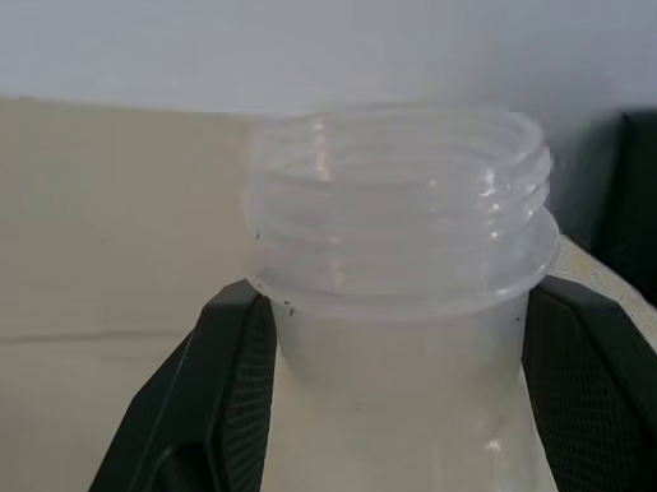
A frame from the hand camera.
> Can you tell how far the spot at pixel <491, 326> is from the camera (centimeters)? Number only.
7.9
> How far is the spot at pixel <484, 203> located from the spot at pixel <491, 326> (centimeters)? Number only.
2.0
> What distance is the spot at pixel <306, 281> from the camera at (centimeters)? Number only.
7.8
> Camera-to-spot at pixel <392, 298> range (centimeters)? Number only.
7.3
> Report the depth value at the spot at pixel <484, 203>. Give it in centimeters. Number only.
7.5
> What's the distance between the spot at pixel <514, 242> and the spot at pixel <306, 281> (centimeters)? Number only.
3.3
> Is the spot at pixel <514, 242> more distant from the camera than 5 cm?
Yes.
